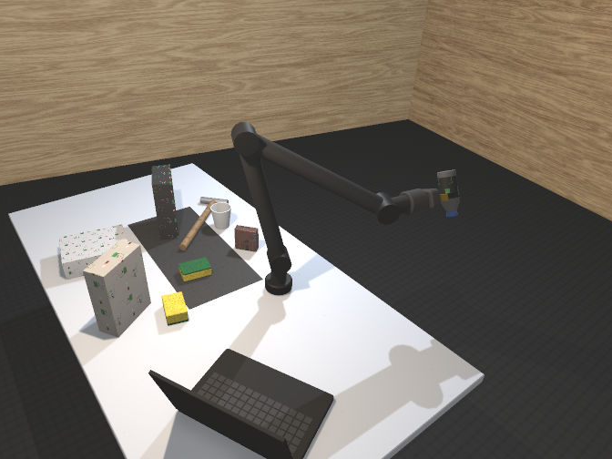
Estimate the distance from the camera to the hammer at (200, 220). In m, please.
about 1.66 m
Estimate the distance from the camera to the laptop at (256, 402). In m, please.
about 1.04 m
Estimate the distance from the camera to the box at (87, 248). In m, please.
about 1.42 m
Estimate the distance from the camera to the spot at (51, 365). In m, please.
about 2.04 m
Estimate the distance from the camera to the spot at (266, 235). In m, please.
about 1.27 m
Estimate the distance from the camera to the spot at (287, 434). In m, please.
about 0.98 m
